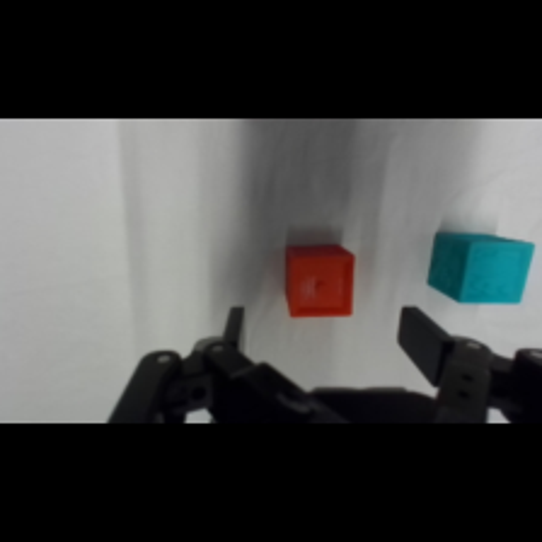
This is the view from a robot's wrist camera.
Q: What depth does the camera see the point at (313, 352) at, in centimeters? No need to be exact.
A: 33cm
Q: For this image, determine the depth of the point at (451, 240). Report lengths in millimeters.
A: 277mm
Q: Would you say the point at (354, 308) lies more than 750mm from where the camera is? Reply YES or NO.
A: NO
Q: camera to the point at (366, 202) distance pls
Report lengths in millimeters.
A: 291mm
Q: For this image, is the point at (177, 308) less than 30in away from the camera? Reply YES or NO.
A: YES
